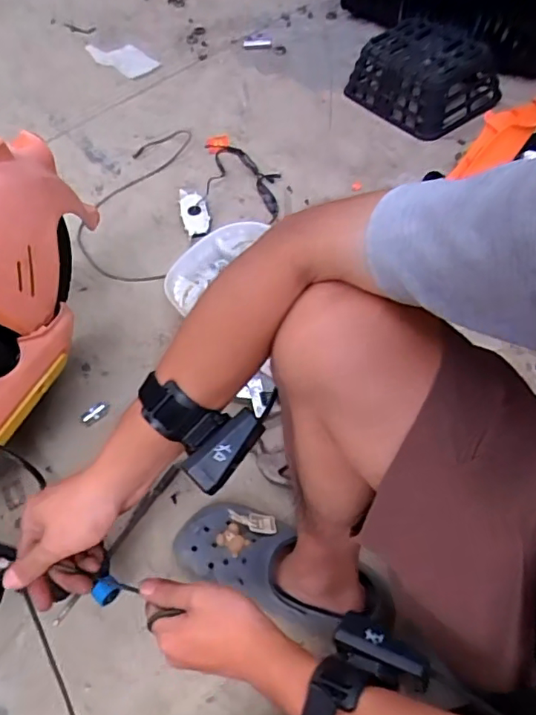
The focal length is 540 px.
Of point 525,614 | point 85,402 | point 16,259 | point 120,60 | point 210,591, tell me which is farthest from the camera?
point 120,60

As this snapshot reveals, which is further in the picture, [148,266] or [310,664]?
[148,266]

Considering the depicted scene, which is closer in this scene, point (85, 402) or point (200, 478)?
point (200, 478)

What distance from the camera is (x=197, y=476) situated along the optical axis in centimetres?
40.7

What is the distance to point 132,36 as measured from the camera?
1.789 metres

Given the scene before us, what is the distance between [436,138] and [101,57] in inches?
43.20

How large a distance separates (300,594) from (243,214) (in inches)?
30.70

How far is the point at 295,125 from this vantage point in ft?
4.397

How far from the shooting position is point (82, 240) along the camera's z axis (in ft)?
3.575

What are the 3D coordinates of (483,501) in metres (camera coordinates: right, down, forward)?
(0.138, 0.092, 0.343)

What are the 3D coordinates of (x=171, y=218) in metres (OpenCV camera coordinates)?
(-0.202, -0.290, 1.117)

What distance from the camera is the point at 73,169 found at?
4.047 ft

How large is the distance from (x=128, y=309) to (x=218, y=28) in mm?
1357

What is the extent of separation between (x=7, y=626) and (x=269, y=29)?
5.841ft

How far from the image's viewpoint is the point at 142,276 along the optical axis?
1043mm

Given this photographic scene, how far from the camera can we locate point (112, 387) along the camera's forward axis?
0.872 m

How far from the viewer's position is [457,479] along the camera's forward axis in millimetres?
345

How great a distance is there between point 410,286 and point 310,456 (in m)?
0.175

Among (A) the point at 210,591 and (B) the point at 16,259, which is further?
(B) the point at 16,259

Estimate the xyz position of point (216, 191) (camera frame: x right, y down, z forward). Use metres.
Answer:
(-0.112, -0.361, 1.166)

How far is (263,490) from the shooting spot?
2.407 ft

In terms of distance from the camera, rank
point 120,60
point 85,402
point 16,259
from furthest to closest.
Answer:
1. point 120,60
2. point 85,402
3. point 16,259

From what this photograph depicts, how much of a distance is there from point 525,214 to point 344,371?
0.135 meters
